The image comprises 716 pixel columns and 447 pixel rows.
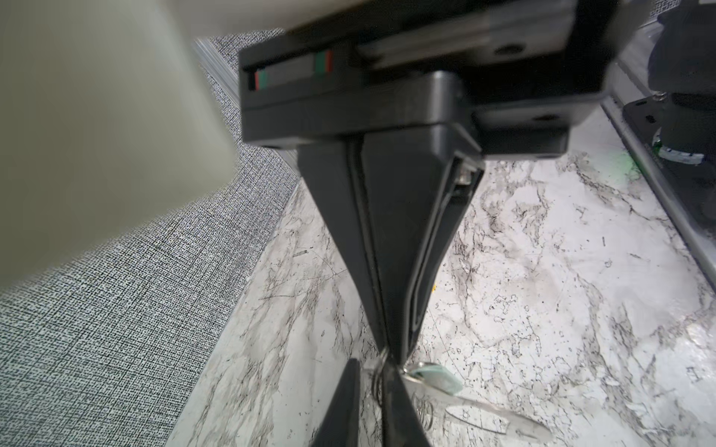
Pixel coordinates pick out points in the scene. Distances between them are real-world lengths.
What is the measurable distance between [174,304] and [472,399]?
0.565 meters

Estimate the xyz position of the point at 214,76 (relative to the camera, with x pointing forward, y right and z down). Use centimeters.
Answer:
(64.1, -39.6, -37.0)

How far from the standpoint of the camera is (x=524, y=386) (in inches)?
9.43

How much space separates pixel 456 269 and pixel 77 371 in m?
0.602

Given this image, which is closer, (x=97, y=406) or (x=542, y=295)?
(x=542, y=295)

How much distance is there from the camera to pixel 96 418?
0.399 metres

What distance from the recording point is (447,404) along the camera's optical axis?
0.858 ft

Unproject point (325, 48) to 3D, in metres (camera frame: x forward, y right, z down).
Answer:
(0.064, -0.011, -0.043)

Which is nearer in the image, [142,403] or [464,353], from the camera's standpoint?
[464,353]

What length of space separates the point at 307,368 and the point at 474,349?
23.9 cm

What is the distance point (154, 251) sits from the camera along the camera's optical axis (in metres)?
0.498

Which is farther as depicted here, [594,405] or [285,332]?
[285,332]

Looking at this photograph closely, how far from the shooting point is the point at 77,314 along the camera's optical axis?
0.402 meters

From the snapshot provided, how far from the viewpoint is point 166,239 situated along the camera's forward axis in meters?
0.517

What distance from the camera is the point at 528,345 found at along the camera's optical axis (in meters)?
0.256

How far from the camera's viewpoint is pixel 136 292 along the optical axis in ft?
1.528

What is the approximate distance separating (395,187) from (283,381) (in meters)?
0.412
